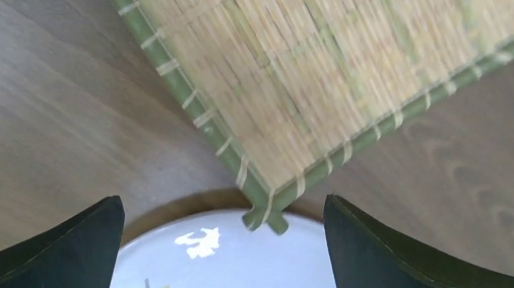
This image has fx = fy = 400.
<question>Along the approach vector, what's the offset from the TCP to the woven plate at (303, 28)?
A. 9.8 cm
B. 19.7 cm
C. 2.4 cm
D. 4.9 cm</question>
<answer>A. 9.8 cm</answer>
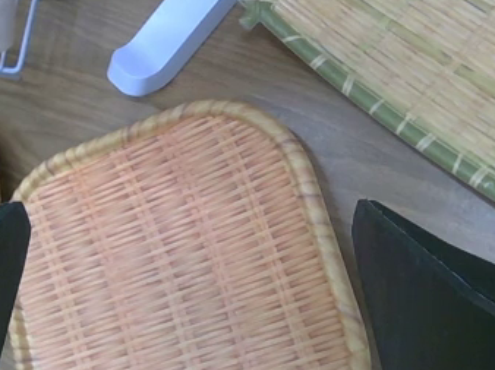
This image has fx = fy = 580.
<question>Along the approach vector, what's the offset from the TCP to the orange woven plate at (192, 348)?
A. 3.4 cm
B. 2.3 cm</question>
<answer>A. 3.4 cm</answer>
